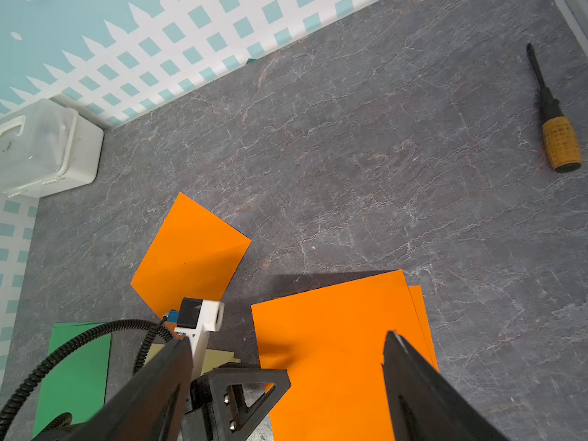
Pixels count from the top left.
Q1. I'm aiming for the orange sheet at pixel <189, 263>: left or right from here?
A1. The orange sheet at pixel <189, 263> lies to the gripper's left.

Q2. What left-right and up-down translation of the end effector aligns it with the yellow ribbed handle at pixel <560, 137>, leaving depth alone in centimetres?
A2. In the plane at right angles to the fingers, the tool must move to align with the yellow ribbed handle at pixel <560, 137> by 29.3 centimetres to the right and 4.0 centimetres up.

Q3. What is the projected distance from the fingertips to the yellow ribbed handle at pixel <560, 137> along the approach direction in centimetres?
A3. The axial distance from the jaws to the yellow ribbed handle at pixel <560, 137> is 21.2 centimetres.

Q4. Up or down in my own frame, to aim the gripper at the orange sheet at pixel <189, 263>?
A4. For pointing at the orange sheet at pixel <189, 263>, the required vertical shift in gripper coordinates is down.

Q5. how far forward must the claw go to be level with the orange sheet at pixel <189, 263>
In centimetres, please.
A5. In the pointing direction, the distance still to close between the jaws and the orange sheet at pixel <189, 263> is 29.4 centimetres.

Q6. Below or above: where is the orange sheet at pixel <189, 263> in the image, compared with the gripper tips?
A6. The orange sheet at pixel <189, 263> appears above the gripper tips in the image.

